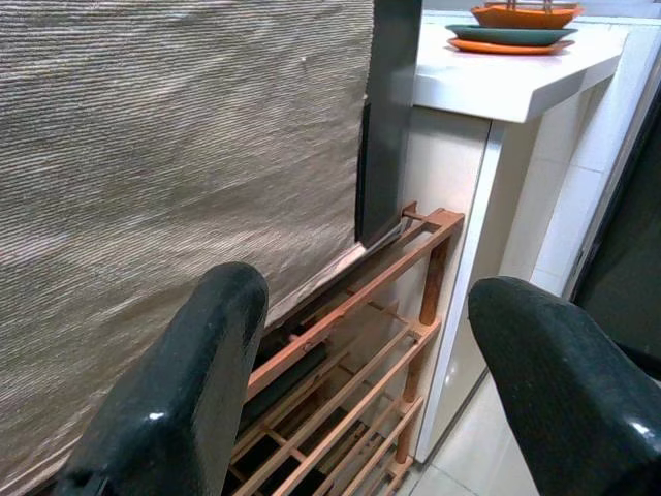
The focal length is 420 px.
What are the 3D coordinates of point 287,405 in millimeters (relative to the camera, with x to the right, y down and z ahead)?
(-50, 184, 506)

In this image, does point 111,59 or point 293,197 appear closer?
point 111,59

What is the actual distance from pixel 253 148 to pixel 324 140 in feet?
0.219

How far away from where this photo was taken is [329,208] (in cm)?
32.9

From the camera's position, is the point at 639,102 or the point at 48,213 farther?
the point at 639,102

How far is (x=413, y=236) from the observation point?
0.502 m

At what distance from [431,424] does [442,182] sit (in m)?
0.452

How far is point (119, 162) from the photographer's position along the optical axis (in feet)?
0.610

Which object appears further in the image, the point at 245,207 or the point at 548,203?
the point at 548,203

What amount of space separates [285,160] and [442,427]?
73.4cm

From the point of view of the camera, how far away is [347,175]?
33.2 centimetres

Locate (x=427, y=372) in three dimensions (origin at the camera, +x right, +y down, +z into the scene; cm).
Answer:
(16.1, 20.0, 69.9)

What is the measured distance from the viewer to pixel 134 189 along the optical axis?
196 mm

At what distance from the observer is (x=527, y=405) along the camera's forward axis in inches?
3.02

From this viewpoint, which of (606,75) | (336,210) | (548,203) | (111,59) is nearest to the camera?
(111,59)

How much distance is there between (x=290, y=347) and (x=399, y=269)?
0.153 metres

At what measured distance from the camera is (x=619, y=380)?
0.060 m

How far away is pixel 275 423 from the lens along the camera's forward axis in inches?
19.07

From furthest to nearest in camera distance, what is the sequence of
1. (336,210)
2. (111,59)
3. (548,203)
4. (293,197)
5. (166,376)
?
(548,203) → (336,210) → (293,197) → (111,59) → (166,376)

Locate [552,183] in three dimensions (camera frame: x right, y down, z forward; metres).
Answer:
(0.436, -0.133, 0.820)

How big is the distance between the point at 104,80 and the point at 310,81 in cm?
12.6

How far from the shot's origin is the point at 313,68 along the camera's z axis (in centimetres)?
26.0

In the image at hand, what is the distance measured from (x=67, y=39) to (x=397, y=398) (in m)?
0.689
